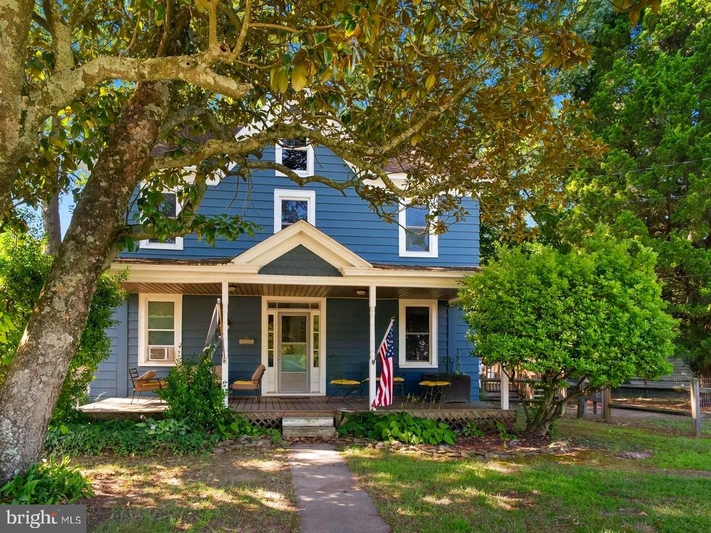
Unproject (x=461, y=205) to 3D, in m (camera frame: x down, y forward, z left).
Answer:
(-1.57, 13.29, -2.72)

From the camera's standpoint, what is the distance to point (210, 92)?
8320 mm

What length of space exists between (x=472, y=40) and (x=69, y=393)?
8.02 m

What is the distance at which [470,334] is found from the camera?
1048 centimetres

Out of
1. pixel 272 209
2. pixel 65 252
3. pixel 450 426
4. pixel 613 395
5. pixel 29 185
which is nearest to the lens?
pixel 65 252

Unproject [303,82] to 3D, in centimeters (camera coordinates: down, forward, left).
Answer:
(-152, 430, 43)

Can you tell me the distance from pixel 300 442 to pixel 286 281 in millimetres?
3005

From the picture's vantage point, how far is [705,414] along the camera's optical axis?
1340 cm

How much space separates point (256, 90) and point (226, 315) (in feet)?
13.9

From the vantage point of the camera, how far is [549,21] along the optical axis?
312 inches

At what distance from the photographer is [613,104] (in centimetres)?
1744

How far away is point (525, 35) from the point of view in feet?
22.5

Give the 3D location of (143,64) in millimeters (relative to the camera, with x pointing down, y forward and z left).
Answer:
(-1834, 4711, 1927)

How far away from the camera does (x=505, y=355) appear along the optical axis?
927cm

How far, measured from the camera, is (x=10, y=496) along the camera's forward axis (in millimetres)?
4828

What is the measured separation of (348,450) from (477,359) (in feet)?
19.2

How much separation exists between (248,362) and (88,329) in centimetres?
463

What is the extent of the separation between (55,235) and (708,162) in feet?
59.8

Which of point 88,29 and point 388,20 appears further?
point 88,29

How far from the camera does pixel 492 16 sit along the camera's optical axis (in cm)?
574

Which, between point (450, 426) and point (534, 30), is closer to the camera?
point (534, 30)

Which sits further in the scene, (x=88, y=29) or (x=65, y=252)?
(x=88, y=29)

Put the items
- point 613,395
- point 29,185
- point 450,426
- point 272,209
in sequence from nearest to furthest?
point 29,185
point 450,426
point 272,209
point 613,395
